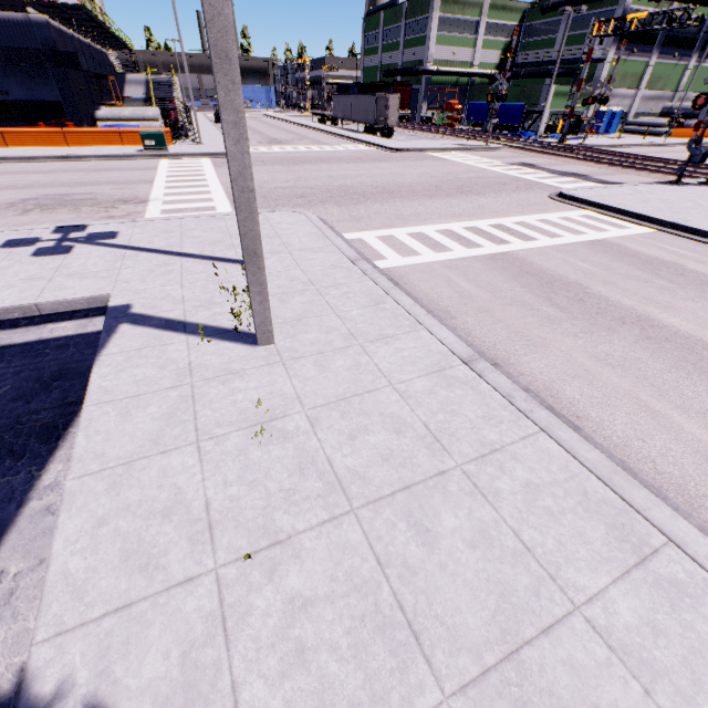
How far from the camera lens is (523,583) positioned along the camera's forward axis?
9.52 ft

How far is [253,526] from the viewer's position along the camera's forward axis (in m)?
3.23

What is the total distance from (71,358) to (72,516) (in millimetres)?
3922

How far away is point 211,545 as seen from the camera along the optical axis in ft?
10.1

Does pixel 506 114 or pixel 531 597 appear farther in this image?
pixel 506 114

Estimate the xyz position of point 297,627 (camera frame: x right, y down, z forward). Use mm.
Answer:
(-422, 2029, 2623)

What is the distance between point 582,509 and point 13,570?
577 cm

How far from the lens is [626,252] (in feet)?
33.6

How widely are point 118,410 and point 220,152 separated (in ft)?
80.4

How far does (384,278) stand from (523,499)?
528cm

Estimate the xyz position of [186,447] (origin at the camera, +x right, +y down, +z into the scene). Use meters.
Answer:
(-1.86, 1.04, 3.93)

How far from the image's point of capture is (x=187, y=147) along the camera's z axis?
25031 millimetres

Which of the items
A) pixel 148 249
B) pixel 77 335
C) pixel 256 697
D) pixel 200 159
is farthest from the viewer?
pixel 200 159

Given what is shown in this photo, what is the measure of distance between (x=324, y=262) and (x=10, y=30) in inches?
1419

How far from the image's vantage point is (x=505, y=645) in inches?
101

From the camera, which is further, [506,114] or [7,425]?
[506,114]

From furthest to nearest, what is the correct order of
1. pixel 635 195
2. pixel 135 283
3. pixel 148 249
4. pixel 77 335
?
pixel 635 195
pixel 148 249
pixel 135 283
pixel 77 335

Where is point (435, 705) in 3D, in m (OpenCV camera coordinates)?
(0.53, 2.29, 2.30)

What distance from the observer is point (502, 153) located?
1147 inches

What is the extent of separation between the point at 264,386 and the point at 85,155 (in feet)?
82.7

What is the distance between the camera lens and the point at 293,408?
4449mm

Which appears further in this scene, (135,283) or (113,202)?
(113,202)

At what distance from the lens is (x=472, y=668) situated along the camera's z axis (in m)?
2.46
